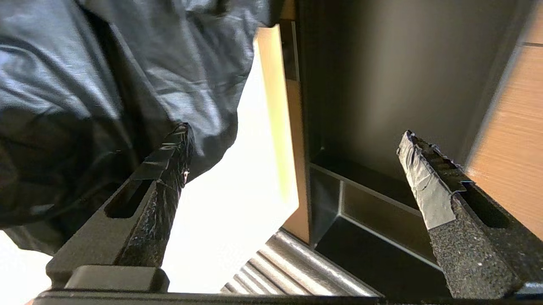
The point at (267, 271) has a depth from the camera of 70.4 centimeters.
